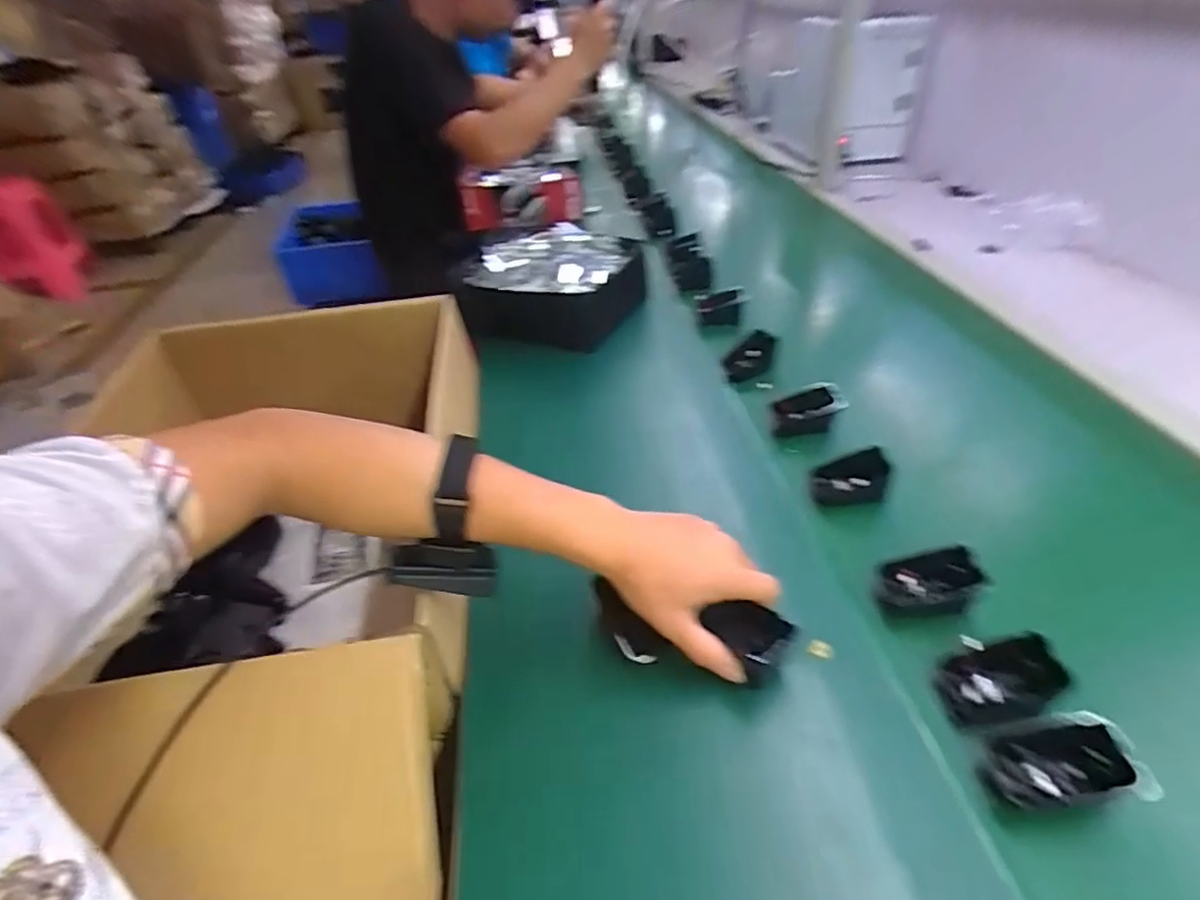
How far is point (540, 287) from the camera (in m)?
0.839
